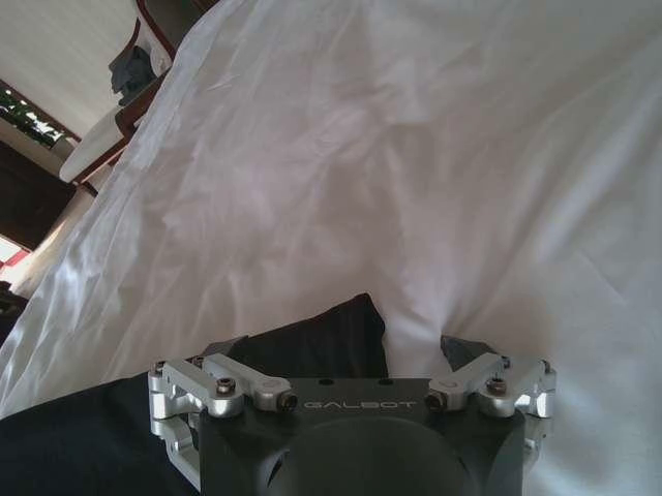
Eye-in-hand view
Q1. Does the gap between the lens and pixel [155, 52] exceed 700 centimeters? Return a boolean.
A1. False

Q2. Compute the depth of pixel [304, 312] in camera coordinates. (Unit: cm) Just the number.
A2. 26.3

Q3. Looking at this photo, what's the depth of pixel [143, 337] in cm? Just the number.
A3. 36.1

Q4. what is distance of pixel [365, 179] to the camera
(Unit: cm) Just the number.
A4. 31.0

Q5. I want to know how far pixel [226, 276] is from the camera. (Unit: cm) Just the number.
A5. 34.7

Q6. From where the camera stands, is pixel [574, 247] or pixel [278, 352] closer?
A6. pixel [574, 247]

